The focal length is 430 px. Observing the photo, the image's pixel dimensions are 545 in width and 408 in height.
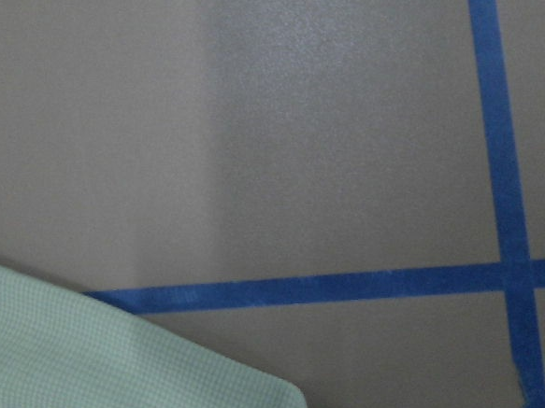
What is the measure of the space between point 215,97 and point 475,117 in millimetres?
99

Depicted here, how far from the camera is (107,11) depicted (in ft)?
0.59

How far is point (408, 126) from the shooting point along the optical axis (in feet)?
0.53

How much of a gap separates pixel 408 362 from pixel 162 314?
0.09m

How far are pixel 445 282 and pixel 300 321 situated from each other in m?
0.05

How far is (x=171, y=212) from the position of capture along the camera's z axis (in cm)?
16.8

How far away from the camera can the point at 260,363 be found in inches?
6.29

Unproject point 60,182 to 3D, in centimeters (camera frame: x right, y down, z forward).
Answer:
(-8.5, -0.9, 17.5)

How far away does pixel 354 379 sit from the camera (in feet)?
0.51

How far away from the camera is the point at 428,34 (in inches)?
6.45

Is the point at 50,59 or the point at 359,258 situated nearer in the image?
the point at 359,258

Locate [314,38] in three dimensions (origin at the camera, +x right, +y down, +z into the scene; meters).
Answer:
(0.016, -0.065, 0.169)

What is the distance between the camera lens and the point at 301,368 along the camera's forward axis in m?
0.16

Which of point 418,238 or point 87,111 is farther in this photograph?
point 87,111

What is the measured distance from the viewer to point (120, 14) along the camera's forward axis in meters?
0.18

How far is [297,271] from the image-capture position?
0.16m

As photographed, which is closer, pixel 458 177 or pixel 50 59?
pixel 458 177

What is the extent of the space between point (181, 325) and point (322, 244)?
0.06m

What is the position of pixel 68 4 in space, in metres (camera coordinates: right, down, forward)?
(-0.086, -0.084, 0.183)

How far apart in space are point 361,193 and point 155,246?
0.08m

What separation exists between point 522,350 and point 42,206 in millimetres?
188
